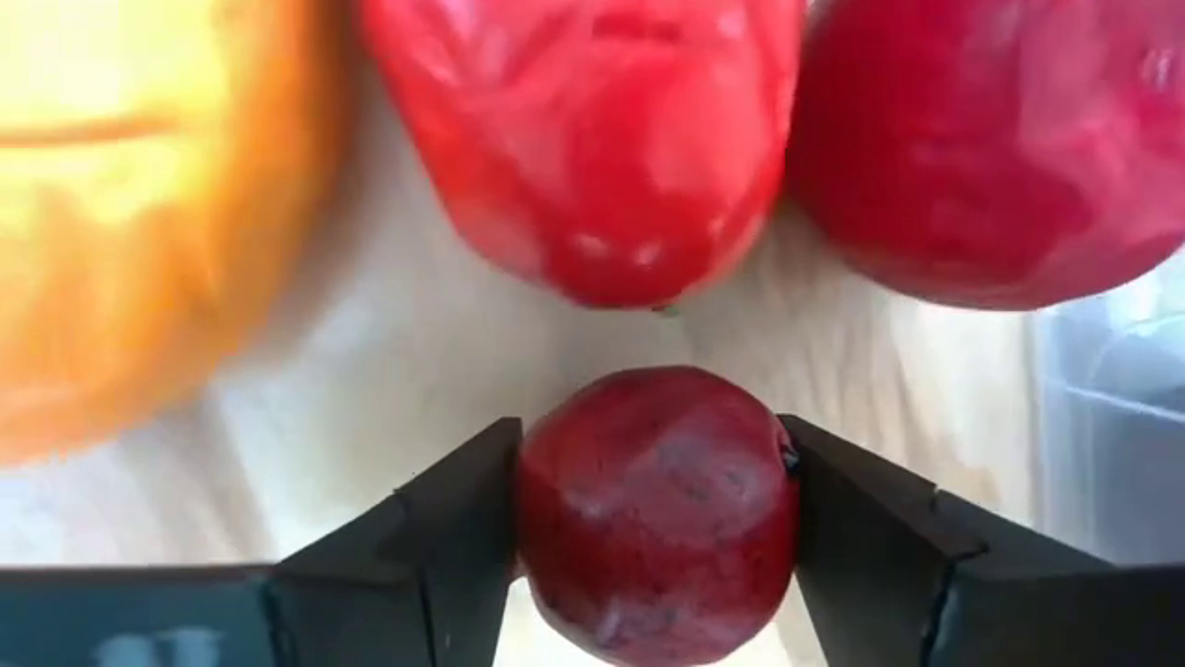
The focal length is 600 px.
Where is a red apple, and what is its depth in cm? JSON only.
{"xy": [993, 151], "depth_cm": 8.1}
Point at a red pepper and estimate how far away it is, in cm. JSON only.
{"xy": [593, 138], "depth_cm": 7.1}
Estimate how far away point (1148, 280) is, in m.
0.155
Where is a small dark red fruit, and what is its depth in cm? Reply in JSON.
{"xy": [656, 510], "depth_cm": 8.4}
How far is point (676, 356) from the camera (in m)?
0.127
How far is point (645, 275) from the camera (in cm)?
8.0
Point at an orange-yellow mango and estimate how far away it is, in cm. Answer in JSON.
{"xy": [150, 204], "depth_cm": 6.6}
